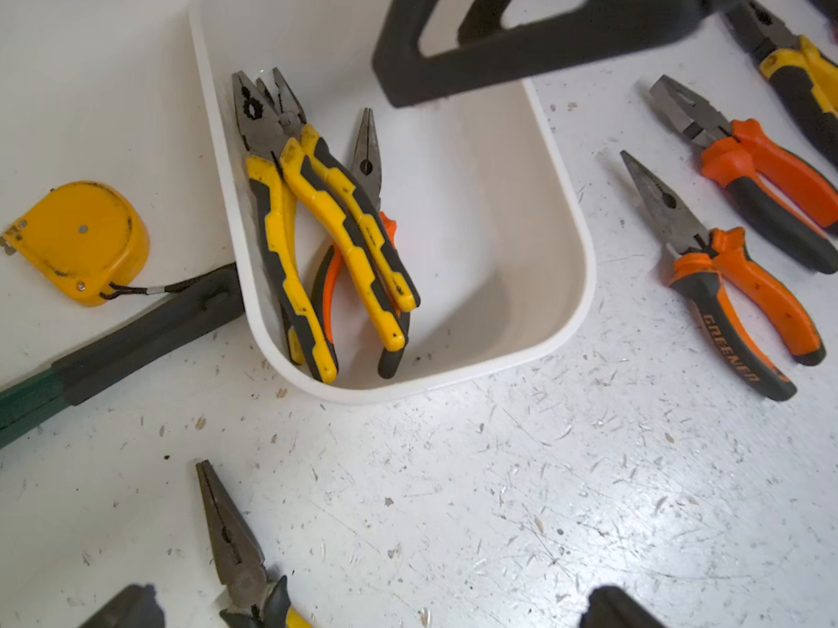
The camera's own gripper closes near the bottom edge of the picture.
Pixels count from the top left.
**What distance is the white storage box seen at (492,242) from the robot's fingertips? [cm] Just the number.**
22.8

